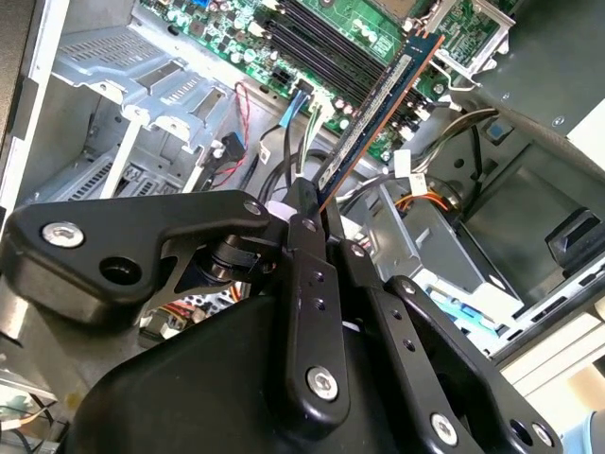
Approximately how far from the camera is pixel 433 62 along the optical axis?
29.5cm

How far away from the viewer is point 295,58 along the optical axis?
300 millimetres

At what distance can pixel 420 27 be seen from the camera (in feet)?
0.944

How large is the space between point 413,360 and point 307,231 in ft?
0.176

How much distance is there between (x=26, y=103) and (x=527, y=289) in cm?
33.6

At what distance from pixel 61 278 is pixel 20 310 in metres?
0.013

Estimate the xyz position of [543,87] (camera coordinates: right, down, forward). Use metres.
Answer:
(0.150, -0.086, 0.229)

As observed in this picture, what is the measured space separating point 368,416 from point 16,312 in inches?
2.60

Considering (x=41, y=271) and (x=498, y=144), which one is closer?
(x=41, y=271)

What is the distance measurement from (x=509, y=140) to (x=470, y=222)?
0.087 metres

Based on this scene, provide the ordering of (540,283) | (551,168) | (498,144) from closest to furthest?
(540,283) < (551,168) < (498,144)

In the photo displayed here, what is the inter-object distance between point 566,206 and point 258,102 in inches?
10.47

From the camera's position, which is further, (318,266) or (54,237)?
(318,266)

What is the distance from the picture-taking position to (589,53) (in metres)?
0.209

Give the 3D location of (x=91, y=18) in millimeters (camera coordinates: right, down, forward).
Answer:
(-132, -131, 233)

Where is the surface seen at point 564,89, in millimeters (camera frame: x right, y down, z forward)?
(151, -79, 213)

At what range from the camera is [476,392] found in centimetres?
8.8

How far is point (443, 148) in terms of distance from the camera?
35.4cm

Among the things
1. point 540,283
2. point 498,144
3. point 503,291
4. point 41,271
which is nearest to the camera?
point 41,271

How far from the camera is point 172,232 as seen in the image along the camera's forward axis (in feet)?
0.273

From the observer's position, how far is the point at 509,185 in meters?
0.356

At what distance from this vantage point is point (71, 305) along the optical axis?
0.063 meters

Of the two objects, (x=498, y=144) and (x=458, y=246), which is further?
(x=498, y=144)
